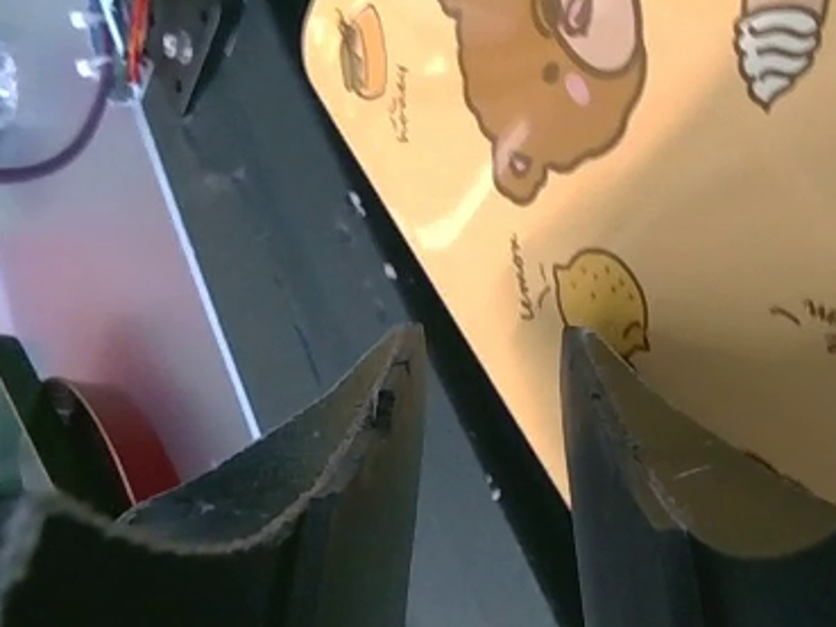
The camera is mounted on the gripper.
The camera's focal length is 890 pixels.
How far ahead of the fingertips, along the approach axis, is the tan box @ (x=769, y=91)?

Approximately 0.4 inches

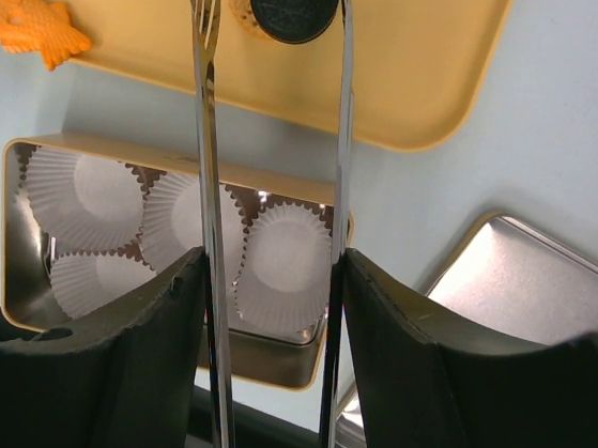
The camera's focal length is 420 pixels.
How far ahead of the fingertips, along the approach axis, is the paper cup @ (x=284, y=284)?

Approximately 1.7 inches

